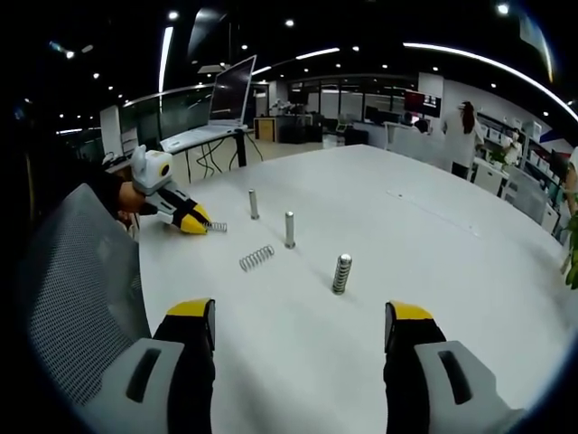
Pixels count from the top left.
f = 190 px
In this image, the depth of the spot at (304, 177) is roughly 21.9in.
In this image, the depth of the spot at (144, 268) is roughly 9.3in.
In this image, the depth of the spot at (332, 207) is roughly 16.0in.
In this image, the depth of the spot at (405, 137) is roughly 41.3in.
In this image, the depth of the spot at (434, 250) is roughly 11.0in.
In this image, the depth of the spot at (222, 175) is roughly 23.2in.
